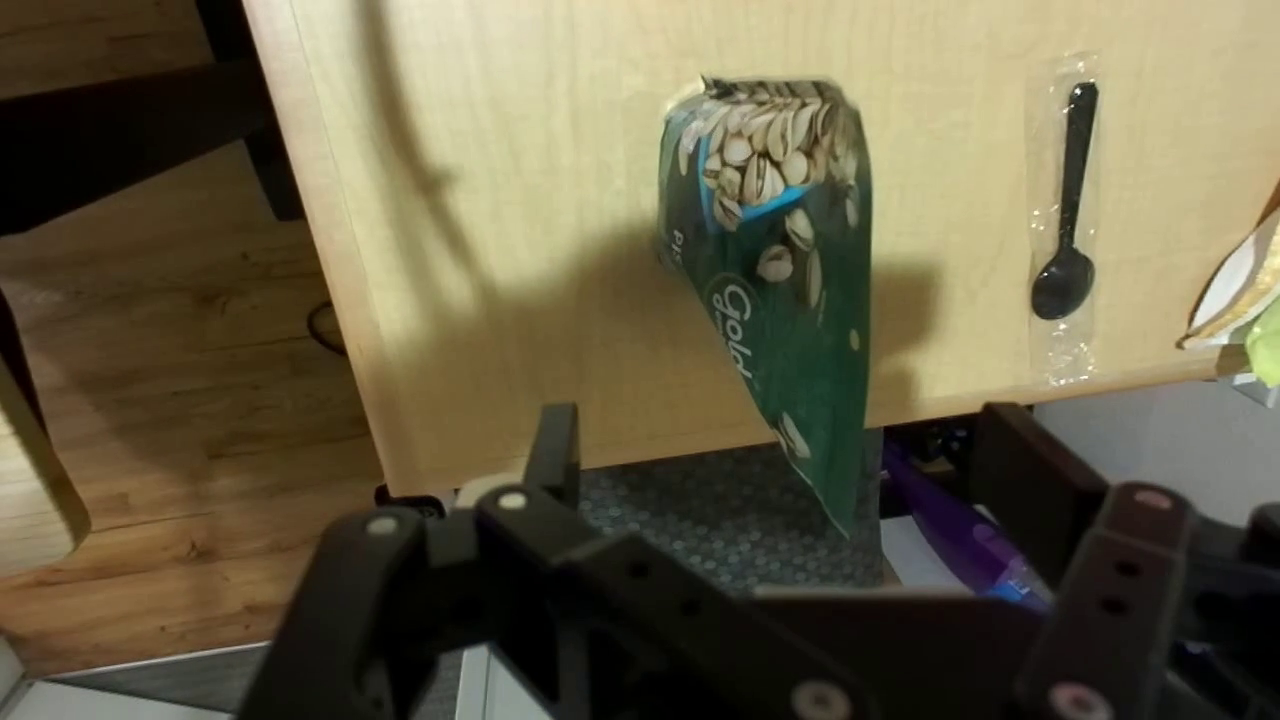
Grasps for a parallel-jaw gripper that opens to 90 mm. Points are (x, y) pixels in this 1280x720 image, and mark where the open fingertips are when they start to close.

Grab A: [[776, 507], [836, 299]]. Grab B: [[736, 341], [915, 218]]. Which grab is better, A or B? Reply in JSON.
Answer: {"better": "B", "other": "finger_hits_object"}

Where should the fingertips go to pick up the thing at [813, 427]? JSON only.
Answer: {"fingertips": [[710, 354], [889, 461]]}

